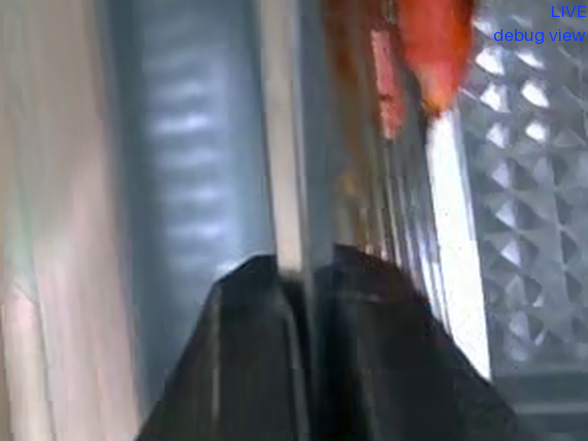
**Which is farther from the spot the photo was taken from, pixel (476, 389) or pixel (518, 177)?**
Pixel (518, 177).

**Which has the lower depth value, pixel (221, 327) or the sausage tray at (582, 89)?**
Pixel (221, 327).

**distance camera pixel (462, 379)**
6.9 cm.

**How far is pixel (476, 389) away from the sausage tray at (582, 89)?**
20.7 cm.

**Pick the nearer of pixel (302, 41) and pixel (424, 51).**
Pixel (302, 41).

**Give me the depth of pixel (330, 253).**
8.2 cm.

